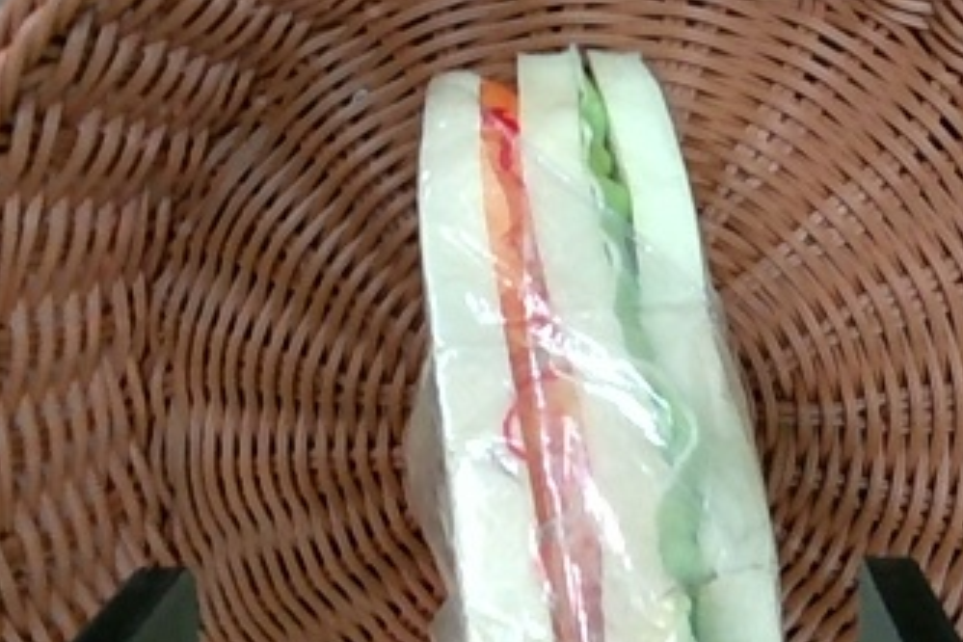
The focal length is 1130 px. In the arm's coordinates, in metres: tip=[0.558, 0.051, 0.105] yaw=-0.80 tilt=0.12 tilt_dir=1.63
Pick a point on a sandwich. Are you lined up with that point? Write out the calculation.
Sandwich: at (591, 469)
Spot straight below the gripper: (529, 505)
Gap right in the picture ≈ 0.009 m
Gap up in the picture ≈ 0.004 m
Picture right, in the arm's axes = (cos(yaw), sin(yaw)) = (cos(-0.80), sin(-0.80)) = (0.697, -0.717)
Picture up, in the arm's axes = (-sin(yaw), cos(yaw)) = (0.717, 0.697)
Move = gap right × picture right + gap up × picture up = 0.009 × (0.697, -0.717) + 0.004 × (0.717, 0.697) = (0.009, -0.004) m
Goal = tip + move = (0.558, 0.051) + (0.009, -0.004) = (0.567, 0.047) m
Length of the move = √(0.009² + (-0.004)²) = 0.010 m
Lined up (within 0.02 m)? 0.010 < 0.02, so yes
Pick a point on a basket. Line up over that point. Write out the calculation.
Basket: at (108, 209)
Spot straight below the gripper: (529, 505)
Gap right in the picture ≈ -0.106 m
Gap up in the picture ≈ 0.036 m
Picture right, in the arm's axes = (cos(yaw), sin(yaw)) = (cos(-0.80), sin(-0.80)) = (0.697, -0.717)
Picture up, in the arm's axes = (-sin(yaw), cos(yaw)) = (0.717, 0.697)
Move = gap right × picture right + gap up × picture up = -0.106 × (0.697, -0.717) + 0.036 × (0.717, 0.697) = (-0.048, 0.101) m
Goal = tip + move = (0.558, 0.051) + (-0.048, 0.101) = (0.510, 0.152) m
Length of the move = √((-0.048)² + 0.101²) = 0.112 m
Lined up before the move (within 0.02 m)? 0.112 ≥ 0.02, so no
